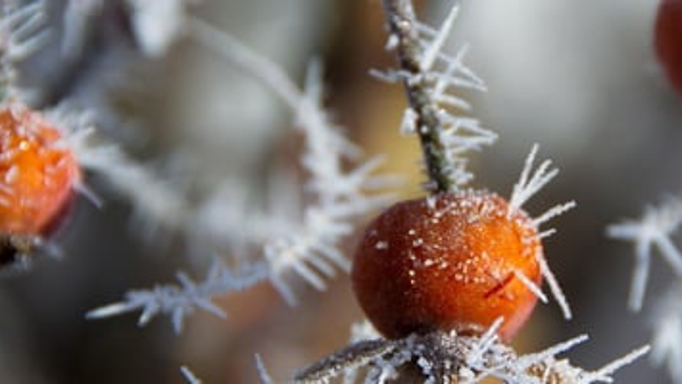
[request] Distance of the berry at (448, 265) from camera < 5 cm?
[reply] No.
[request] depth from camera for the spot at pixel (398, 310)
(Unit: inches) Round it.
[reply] Maybe 5 in.
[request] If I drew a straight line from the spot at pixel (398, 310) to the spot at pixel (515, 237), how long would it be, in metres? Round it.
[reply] Just about 0.01 m.
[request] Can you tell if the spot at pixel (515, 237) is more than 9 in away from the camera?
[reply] No.
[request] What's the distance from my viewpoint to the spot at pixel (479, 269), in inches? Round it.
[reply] Somewhere near 5 in.
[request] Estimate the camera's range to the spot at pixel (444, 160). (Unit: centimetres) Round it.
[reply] Roughly 12 cm.
